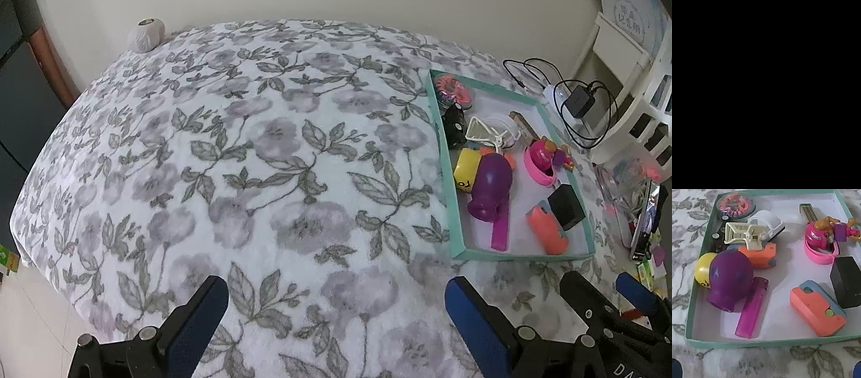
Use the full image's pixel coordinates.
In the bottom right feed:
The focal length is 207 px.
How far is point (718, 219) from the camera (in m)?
0.352
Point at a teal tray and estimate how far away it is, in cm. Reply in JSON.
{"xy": [789, 342], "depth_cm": 21.1}
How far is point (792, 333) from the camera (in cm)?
23.6
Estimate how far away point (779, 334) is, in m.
0.237
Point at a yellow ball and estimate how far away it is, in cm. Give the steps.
Pixel: (704, 269)
Endpoints: (700, 285), (707, 252)
Size in pixels = √((707 − 700)² + (285 − 252)²) = 34 px
Physical size ≈ 4.2 cm
Distance from the camera = focal length × physical size / size in pixels = 207 × 4.2 / 34 = 25.6 cm
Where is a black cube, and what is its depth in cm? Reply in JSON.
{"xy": [849, 282], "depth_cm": 22.0}
